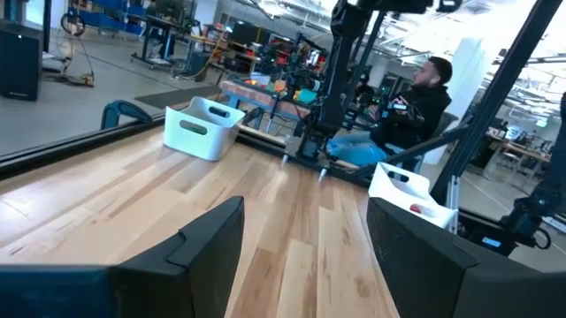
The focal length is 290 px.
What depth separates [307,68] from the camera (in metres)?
1.820

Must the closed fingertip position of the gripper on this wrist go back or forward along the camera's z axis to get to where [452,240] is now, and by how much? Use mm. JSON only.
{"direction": "back", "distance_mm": 39}

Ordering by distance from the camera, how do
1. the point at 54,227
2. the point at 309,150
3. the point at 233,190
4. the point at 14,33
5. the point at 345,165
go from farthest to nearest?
the point at 14,33 → the point at 345,165 → the point at 309,150 → the point at 233,190 → the point at 54,227

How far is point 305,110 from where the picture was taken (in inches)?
71.67

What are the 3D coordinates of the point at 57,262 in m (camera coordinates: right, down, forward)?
(-0.219, 0.097, 0.273)

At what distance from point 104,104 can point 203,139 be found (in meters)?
3.349

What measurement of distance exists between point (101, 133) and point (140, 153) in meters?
0.074

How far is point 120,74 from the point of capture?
457.5cm

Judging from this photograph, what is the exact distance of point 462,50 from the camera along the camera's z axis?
13.119ft

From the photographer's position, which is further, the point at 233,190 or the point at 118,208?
the point at 233,190

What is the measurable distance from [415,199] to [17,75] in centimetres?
354.3

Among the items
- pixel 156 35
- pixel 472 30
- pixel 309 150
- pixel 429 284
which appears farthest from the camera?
pixel 156 35

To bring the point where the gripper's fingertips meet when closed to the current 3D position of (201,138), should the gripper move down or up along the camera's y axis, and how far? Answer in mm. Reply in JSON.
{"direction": "up", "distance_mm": 67}

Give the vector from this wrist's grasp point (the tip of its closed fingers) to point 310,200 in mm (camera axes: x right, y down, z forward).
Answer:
(43, 61, 475)

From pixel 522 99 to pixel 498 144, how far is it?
0.646 metres

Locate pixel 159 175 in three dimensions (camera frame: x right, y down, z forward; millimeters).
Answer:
(-211, 23, 482)

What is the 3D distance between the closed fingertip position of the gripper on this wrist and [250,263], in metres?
0.278

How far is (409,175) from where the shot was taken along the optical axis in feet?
2.446

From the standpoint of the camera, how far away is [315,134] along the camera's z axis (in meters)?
0.749

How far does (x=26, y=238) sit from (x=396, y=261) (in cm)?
36.0

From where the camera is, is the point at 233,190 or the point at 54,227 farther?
the point at 233,190

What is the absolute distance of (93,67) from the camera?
4.320 m

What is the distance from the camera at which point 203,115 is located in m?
0.759

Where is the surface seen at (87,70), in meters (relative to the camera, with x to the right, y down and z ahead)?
(-2.877, -1.340, 4.144)

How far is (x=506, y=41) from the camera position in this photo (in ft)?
12.516

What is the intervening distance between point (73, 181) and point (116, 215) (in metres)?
0.096

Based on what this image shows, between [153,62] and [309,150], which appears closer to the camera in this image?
[309,150]
